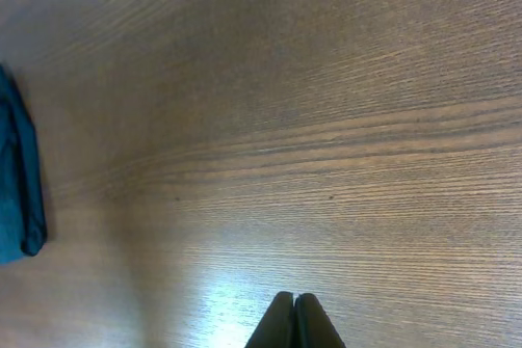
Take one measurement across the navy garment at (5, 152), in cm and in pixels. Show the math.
Physical span ≈ 27.7 cm
Opposite edges: (5, 73), (5, 262)
Span in pixels = 262 - 73 = 189 px
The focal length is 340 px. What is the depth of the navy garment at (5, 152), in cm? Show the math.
Distance = focal length × physical span / span in pixels = 340 × 27.7 / 189 = 49.8 cm
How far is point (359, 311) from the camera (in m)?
0.26
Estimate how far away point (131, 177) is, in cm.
37.7
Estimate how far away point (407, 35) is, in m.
0.22
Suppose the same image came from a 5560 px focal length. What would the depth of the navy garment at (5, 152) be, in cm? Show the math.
Distance = focal length × physical span / span in pixels = 5560 × 27.7 / 189 = 814.9 cm
